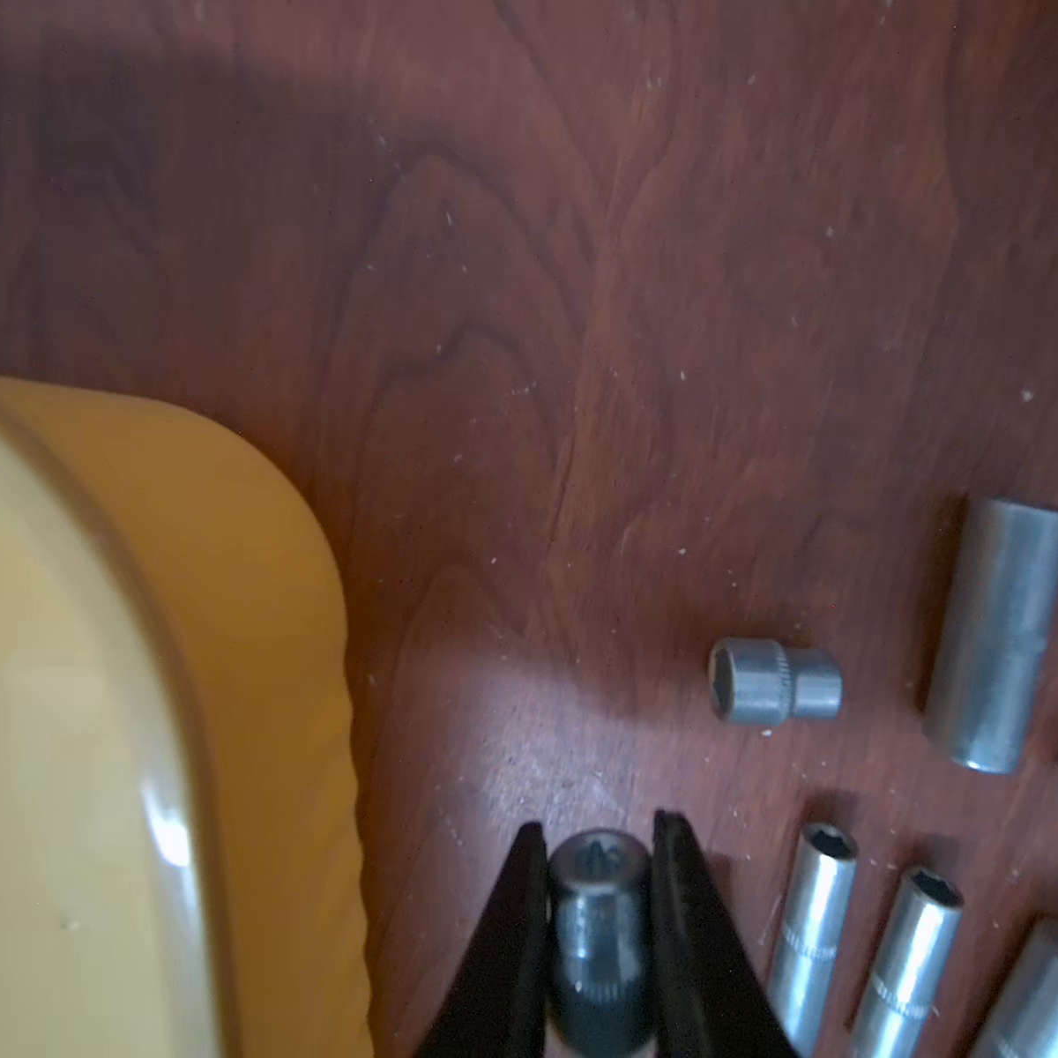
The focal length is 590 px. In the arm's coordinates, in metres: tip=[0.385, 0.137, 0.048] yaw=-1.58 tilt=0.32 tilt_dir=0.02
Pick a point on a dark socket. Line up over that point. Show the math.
Dark socket: at (604, 893)
Going straight down, the gripper lands at: (618, 859)
Gap right in the image ≈ -0.001 m
Gap up in the image ≈ 0.009 m, after correcting for the viewing angle (in raw pixels, the point is below the landing spot)
Image right, in the arm's axes = (cos(yaw), sin(yaw)) = (cos(-1.58), sin(-1.58)) = (-0.009, -1.000)
Image up, in the arm's axes = (-sin(yaw), cos(yaw)) = (1.000, -0.009)
Move = gap right · image right + gap up · image up = -0.001 · (-0.009, -1.000) + 0.009 · (1.000, -0.009) = (0.009, 0.001) m
Target = tip + move = (0.385, 0.137) + (0.009, 0.001) = (0.394, 0.138) m
Length of the move = √(0.009² + 0.001²) = 0.009 m
Lined up before the move (within 0.02 m)? 0.009 < 0.02, so yes
